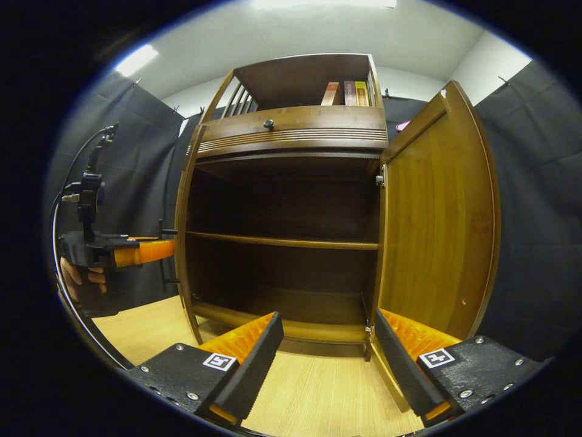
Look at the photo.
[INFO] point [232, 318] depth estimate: 20 inches
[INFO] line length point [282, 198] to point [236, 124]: 17 inches
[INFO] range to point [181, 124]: 48 inches
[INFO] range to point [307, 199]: 32 inches
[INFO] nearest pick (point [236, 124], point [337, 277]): point [236, 124]
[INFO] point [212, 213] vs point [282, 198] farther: point [282, 198]
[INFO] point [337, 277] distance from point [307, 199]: 16 inches
